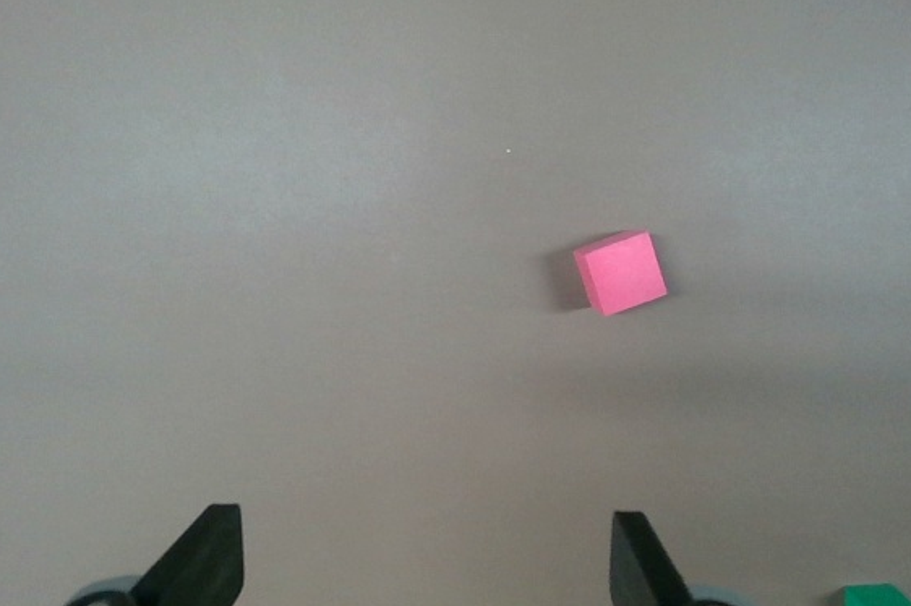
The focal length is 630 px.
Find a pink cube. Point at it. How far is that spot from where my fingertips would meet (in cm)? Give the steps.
Where the fingertips would meet: pixel (427, 545), depth ≈ 16.4 cm
Pink cube: pixel (618, 264), depth ≈ 55.2 cm
Ahead = object depth - fingertip depth = 55.2 - 16.4 = 38.8 cm
Right of the fingertips ≈ 14.3 cm
Down from the fingertips ≈ -10.0 cm
Total distance = sqrt(ahead^2 + right^2 + down^2) = sqrt(38.8^2 + 14.3^2 + (-10.0)^2) = 42.5 cm
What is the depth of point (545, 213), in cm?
60.3
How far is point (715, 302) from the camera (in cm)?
61.5
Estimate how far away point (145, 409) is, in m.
0.634
